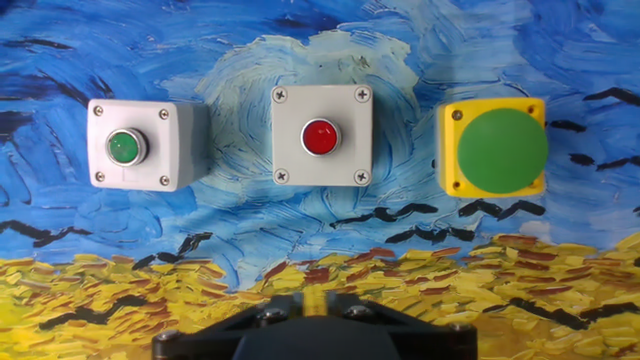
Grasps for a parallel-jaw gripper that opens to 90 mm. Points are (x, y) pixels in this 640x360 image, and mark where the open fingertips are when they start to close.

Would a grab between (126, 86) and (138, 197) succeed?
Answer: Yes

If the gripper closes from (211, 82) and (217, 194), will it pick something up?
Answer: No

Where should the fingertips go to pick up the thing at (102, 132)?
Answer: [[127, 90], [161, 198]]

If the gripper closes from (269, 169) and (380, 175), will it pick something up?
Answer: Yes

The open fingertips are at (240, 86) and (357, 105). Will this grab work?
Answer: No

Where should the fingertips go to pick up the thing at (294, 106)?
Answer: [[265, 134], [384, 135]]

